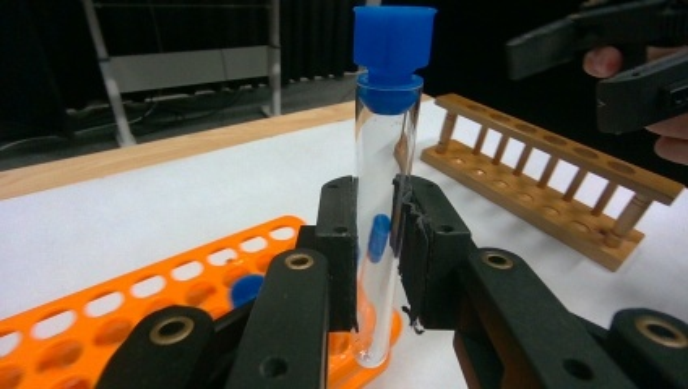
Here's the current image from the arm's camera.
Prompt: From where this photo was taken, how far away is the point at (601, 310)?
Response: 0.284m

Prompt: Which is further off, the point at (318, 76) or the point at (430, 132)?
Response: the point at (318, 76)

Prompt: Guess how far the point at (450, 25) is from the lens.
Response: 1.228m

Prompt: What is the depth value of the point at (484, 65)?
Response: 1.157m

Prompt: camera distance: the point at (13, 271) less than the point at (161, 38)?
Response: yes

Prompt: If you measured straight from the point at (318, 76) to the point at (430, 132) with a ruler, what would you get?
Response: 2.188m

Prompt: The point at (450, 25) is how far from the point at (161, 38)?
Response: 1.382m

